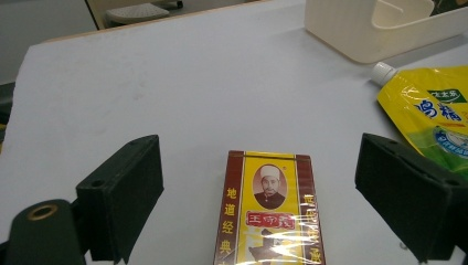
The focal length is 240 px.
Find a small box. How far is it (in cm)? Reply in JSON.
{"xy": [268, 230], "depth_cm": 13.5}
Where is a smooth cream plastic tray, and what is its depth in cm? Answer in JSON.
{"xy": [372, 29], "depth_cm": 25.4}
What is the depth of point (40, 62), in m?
0.301
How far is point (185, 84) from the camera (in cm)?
26.9
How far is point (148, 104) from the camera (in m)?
0.246
